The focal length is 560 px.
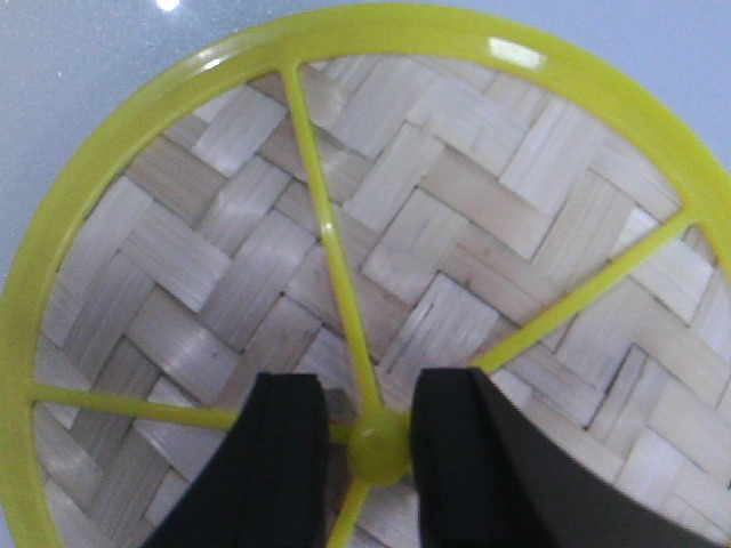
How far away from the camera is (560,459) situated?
83 millimetres

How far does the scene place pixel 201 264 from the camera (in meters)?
0.143

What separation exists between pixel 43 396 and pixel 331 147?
10.1 cm

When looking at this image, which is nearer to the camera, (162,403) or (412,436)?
(412,436)

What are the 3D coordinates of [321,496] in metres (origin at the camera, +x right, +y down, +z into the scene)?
(-0.006, 0.038, 0.090)

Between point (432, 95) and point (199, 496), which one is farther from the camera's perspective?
point (432, 95)

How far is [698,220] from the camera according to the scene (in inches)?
5.78

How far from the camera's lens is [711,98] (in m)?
0.170

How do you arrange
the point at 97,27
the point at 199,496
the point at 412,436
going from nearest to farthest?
the point at 199,496 → the point at 412,436 → the point at 97,27

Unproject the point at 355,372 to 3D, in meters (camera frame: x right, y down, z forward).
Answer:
(-0.001, 0.026, 0.131)

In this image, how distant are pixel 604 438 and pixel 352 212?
0.082 m

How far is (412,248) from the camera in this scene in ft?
0.452

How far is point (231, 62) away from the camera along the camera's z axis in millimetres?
152

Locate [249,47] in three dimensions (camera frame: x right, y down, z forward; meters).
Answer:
(-0.030, -0.057, 0.152)

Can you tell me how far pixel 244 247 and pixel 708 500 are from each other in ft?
0.441

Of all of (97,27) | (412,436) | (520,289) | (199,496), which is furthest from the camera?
(97,27)

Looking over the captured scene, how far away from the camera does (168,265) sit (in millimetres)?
144

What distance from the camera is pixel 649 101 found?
0.490ft

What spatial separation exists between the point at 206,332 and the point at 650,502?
118 mm

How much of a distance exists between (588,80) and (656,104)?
1.9 centimetres

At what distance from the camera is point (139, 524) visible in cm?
14.4

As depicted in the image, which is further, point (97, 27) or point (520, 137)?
point (97, 27)

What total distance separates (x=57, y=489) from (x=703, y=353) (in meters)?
0.172
